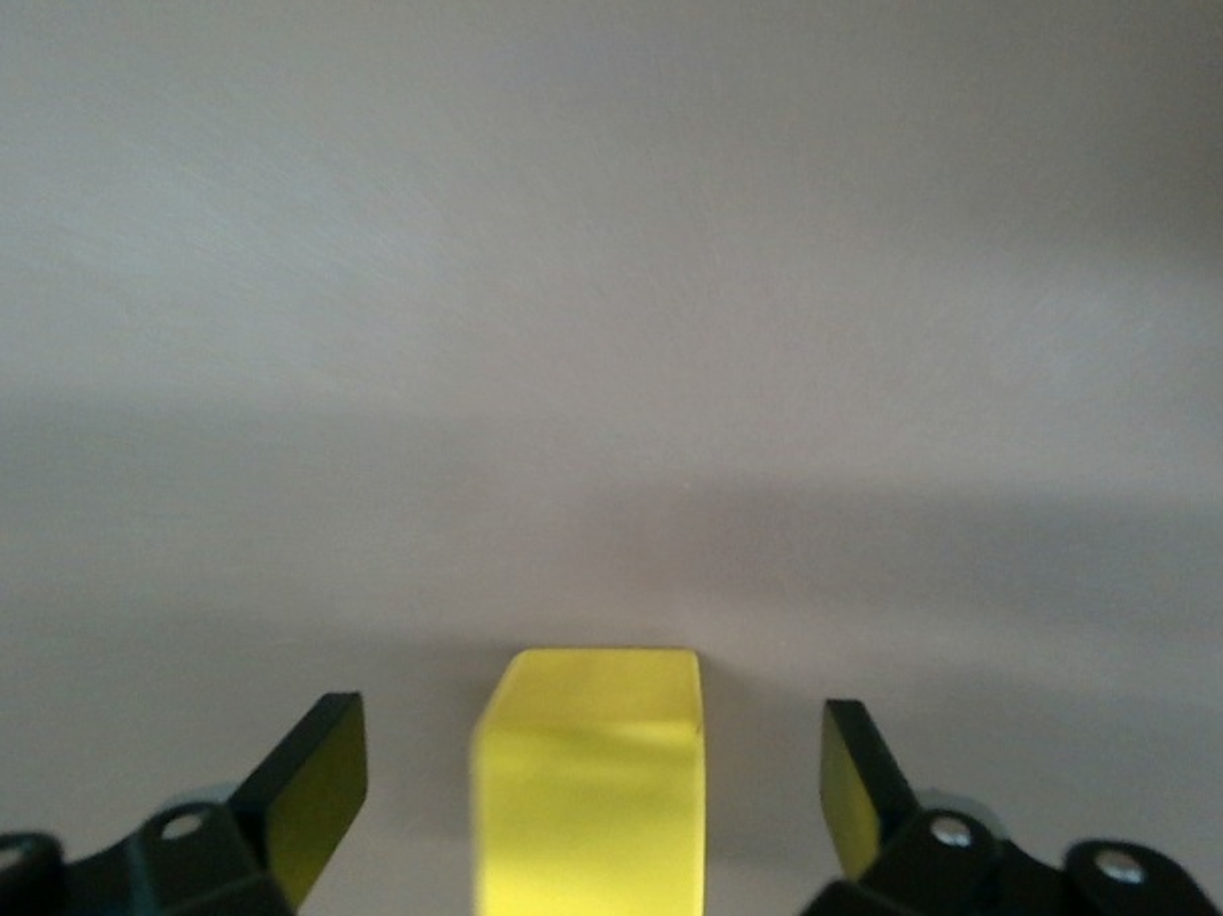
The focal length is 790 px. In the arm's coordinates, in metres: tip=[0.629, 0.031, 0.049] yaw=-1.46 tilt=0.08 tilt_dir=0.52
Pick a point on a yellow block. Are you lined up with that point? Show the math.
Yellow block: at (591, 779)
Going straight down, the gripper lands at: (602, 709)
Offset right in the picture ≈ -0.002 m
Offset up in the picture ≈ -0.012 m
Picture right, in the arm's axes = (cos(yaw), sin(yaw)) = (cos(-1.46), sin(-1.46)) = (0.111, -0.994)
Picture up, in the arm's axes = (-sin(yaw), cos(yaw)) = (0.994, 0.111)
Move = offset right * picture right + offset up * picture up = -0.002 * (0.111, -0.994) + (-0.012) * (0.994, 0.111) = (-0.012, 0.001) m
New position = tip + move = (0.629, 0.031) + (-0.012, 0.001) = (0.617, 0.032) m
Length of the move = sqrt((-0.012)^2 + 0.001^2) = 0.012 m
Lined up (within 0.02 m)? 0.012 < 0.02, so yes
